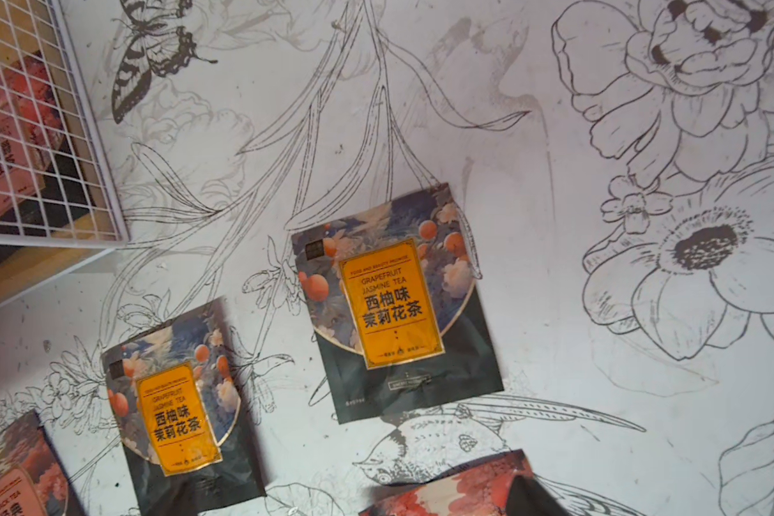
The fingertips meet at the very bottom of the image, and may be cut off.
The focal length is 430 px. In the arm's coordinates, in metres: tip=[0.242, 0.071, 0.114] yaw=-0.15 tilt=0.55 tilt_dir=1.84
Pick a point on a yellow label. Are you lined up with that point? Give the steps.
Yellow label: pixel (382, 276)
Going straight down, the gripper lands at: (409, 389)
Error right in the picture ≈ -0.012 m
Error up in the picture ≈ 0.048 m
Picture right, in the arm's axes = (cos(yaw), sin(yaw)) = (cos(-0.15), sin(-0.15)) = (0.989, -0.149)
Picture up, in the arm's axes = (-sin(yaw), cos(yaw)) = (0.149, 0.989)
Move = error right × picture right + error up × picture up = -0.012 × (0.989, -0.149) + 0.048 × (0.149, 0.989) = (-0.005, 0.049) m
Goal = tip + move = (0.242, 0.071) + (-0.005, 0.049) = (0.237, 0.120) m
Length of the move = √((-0.005)² + 0.049²) = 0.049 m
Lined up (within 0.02 m)? 0.049 ≥ 0.02, so no
